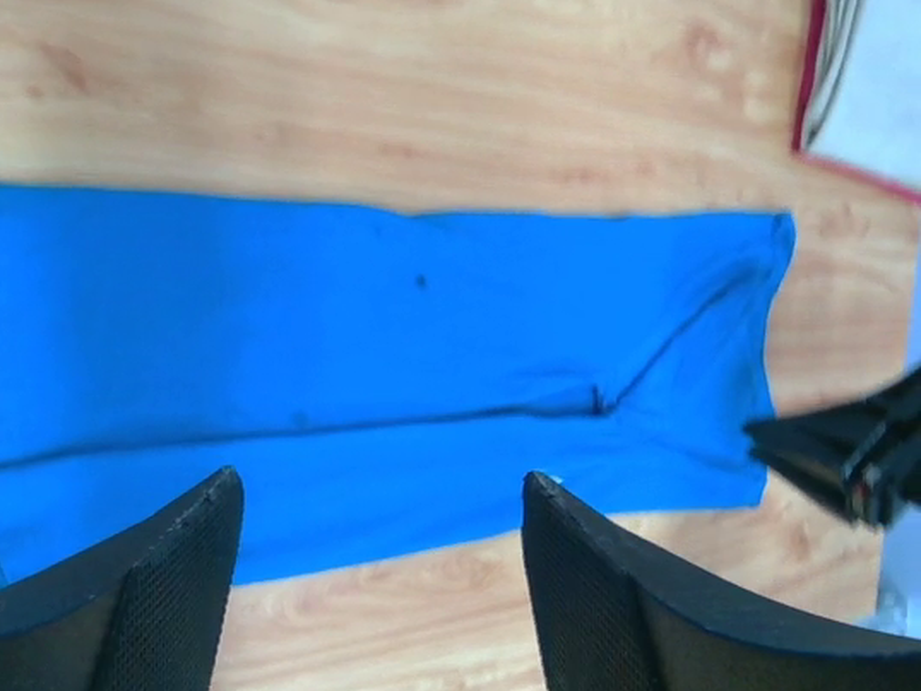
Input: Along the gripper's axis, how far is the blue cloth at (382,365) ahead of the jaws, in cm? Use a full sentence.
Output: Along the tool axis, the blue cloth at (382,365) sits beyond the tool tip by 20.3 centimetres.
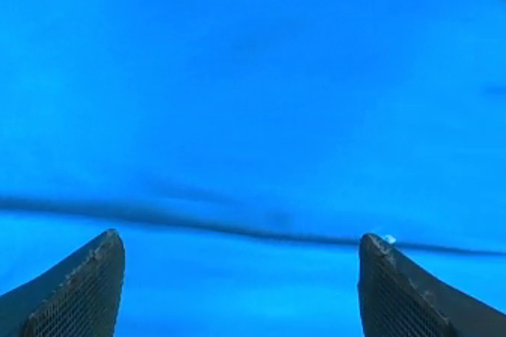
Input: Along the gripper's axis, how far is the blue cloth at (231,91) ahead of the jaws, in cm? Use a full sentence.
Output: Along the tool axis, the blue cloth at (231,91) sits beyond the tool tip by 10.6 centimetres.
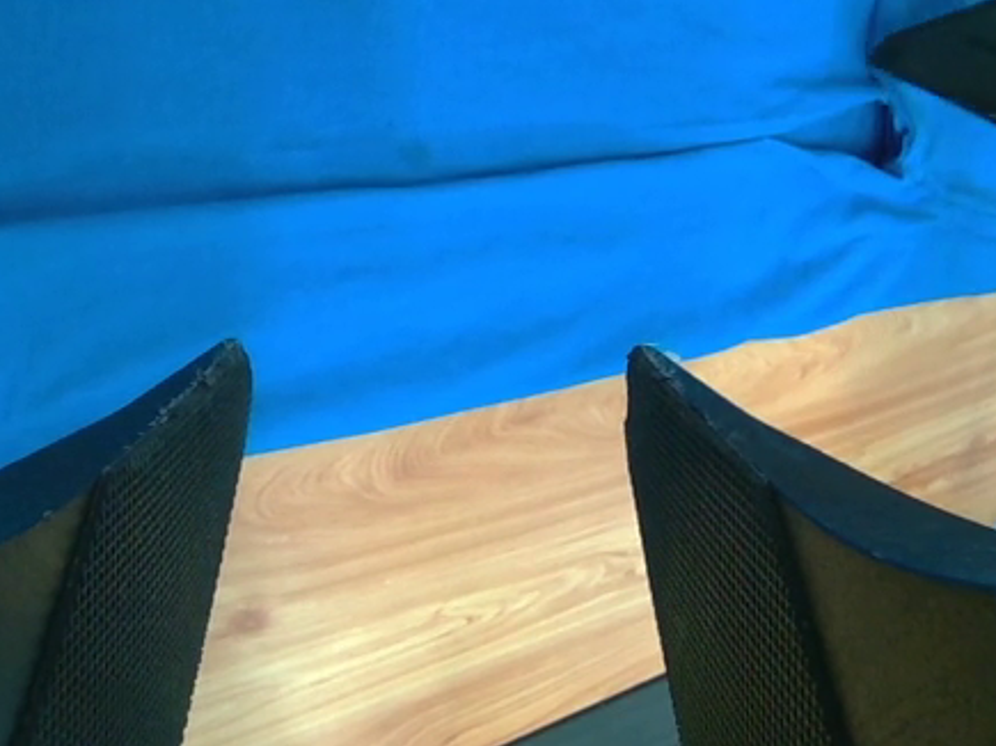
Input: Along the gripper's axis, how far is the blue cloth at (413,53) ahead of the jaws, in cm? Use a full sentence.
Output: Along the tool axis, the blue cloth at (413,53) sits beyond the tool tip by 14.4 centimetres.
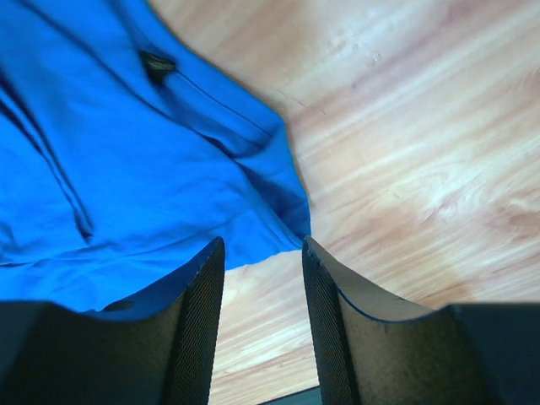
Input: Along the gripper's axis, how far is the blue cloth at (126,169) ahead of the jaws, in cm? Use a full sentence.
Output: Along the tool axis, the blue cloth at (126,169) sits beyond the tool tip by 6.2 centimetres.
